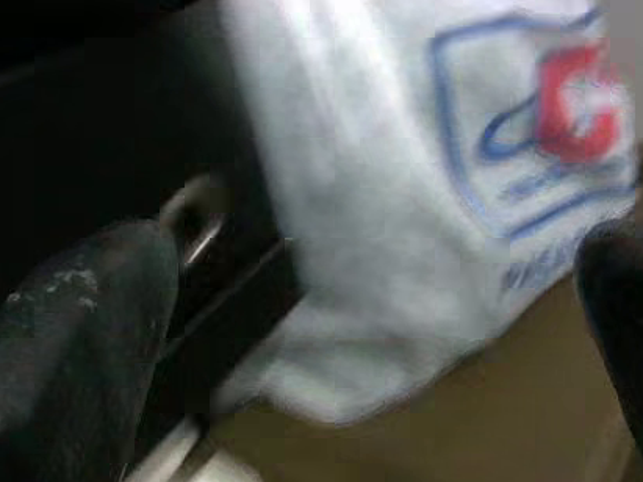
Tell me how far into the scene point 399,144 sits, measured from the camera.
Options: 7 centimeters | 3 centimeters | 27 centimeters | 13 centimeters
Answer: 27 centimeters
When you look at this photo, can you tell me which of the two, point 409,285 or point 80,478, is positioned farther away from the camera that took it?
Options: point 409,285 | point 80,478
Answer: point 409,285
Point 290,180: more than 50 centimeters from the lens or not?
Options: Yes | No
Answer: No
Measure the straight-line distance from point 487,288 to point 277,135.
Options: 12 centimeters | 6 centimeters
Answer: 12 centimeters
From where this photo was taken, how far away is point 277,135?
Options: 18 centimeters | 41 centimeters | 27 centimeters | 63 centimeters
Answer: 27 centimeters
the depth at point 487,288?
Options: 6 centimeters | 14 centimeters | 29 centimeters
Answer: 29 centimeters
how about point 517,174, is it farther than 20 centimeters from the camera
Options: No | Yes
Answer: Yes
